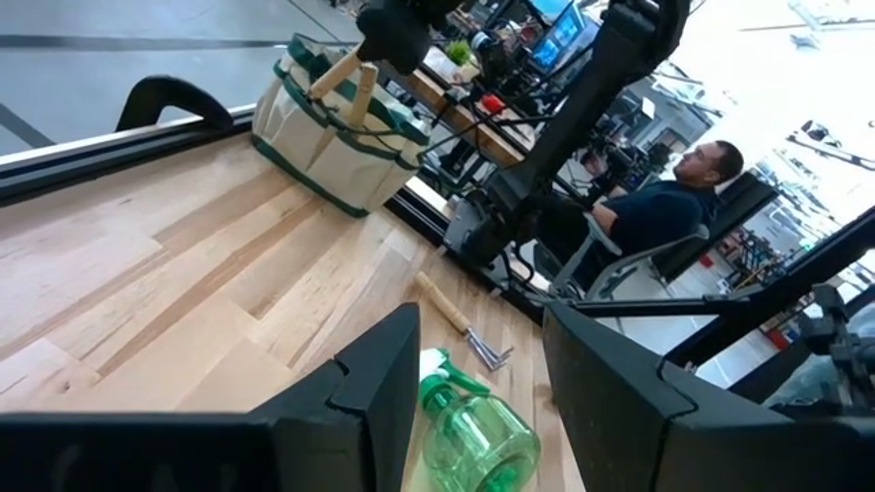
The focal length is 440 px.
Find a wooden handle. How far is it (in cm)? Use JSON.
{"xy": [447, 308], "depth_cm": 56.4}
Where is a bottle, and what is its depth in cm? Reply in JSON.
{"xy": [481, 448], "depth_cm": 33.3}
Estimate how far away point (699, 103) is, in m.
4.928
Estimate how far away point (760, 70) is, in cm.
465.8
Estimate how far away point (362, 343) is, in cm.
8.0
